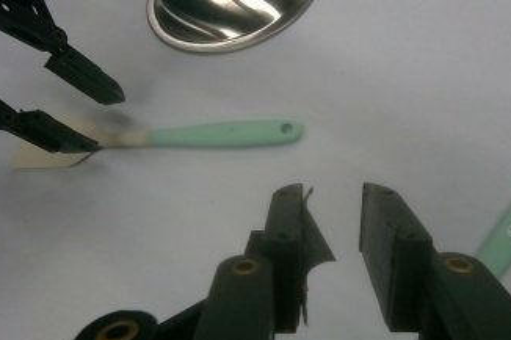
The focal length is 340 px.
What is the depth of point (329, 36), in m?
0.245
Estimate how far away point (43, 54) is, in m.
0.290
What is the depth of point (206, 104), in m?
0.241
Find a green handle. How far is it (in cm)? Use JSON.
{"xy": [253, 132], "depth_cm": 22.3}
